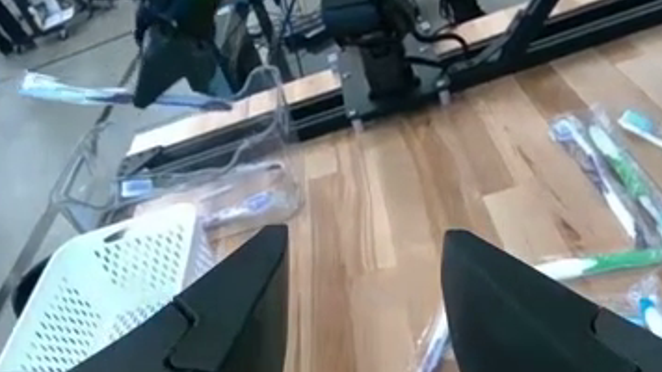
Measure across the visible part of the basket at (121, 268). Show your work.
Actual size ≈ 17.9 cm
Edges: (4, 349), (198, 220)
Size in pixels = √((198 - 4)² + (349 - 220)²) = 233 px
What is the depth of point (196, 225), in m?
0.521
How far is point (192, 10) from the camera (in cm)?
47.5
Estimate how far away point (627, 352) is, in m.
0.063
